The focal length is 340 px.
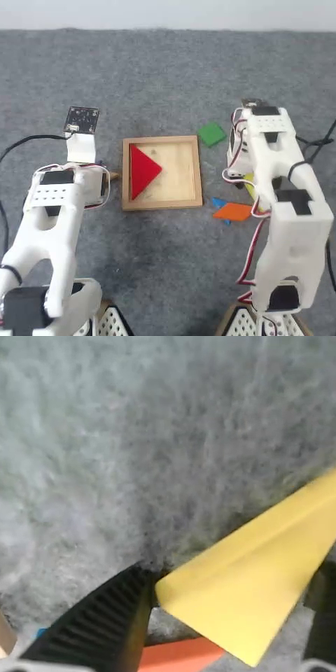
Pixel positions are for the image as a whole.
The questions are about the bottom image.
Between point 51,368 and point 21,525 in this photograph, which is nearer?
point 51,368

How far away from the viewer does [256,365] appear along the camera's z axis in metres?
0.08

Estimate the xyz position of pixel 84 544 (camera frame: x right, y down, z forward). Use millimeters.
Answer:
(-28, 14, 116)

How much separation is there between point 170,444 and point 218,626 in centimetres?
6.7

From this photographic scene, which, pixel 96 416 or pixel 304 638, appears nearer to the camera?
pixel 96 416

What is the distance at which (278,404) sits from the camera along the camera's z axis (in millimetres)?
85

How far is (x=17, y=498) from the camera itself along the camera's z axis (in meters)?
0.11

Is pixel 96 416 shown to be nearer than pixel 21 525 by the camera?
Yes

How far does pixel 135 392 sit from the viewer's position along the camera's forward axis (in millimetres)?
85

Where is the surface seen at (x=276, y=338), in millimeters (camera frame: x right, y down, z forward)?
(24, -37, 76)

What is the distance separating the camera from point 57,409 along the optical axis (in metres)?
0.09

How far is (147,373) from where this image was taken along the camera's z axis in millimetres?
82

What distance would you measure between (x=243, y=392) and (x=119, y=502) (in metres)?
0.05

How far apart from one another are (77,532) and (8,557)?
0.03m

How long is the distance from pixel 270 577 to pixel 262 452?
0.04 meters

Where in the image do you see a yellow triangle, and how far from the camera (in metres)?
(276, 559), 0.102 metres

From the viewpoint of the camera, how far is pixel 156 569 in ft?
0.40

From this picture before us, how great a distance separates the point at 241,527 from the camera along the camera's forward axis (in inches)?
4.24
